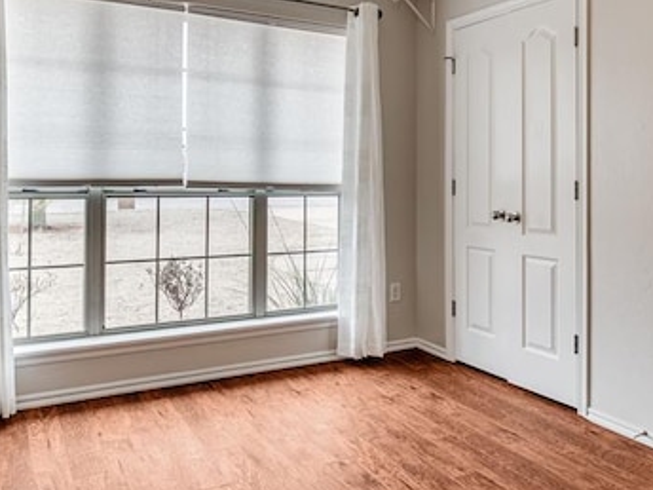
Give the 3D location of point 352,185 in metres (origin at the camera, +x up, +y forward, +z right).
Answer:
(0.37, 3.82, 0.16)

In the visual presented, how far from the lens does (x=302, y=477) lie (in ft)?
8.33

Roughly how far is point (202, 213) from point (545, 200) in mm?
1881

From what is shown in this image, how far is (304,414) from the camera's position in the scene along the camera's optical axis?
3155 millimetres

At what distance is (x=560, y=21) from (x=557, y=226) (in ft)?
3.42

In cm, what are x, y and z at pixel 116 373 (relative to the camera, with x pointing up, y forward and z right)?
(-65, 341, -109)

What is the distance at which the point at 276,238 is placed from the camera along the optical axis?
384 cm

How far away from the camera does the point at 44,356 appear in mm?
3208

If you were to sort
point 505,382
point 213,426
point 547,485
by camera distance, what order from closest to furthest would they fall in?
point 547,485 < point 213,426 < point 505,382

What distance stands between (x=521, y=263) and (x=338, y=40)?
172 centimetres

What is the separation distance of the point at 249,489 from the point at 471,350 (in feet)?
6.02

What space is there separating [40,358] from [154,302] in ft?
2.01

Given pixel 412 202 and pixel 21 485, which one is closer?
pixel 21 485

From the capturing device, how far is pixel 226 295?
12.3 feet

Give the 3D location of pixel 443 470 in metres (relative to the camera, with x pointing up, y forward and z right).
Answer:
(-0.88, 2.59, 0.47)

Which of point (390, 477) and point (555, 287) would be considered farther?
point (555, 287)

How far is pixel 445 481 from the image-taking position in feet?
8.19

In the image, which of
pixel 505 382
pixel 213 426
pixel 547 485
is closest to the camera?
pixel 547 485

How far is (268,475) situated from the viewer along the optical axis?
256 cm

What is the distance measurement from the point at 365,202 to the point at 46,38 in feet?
6.38

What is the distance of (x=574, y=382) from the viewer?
317 cm

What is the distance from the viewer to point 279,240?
3.86 meters

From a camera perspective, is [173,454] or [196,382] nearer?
[173,454]
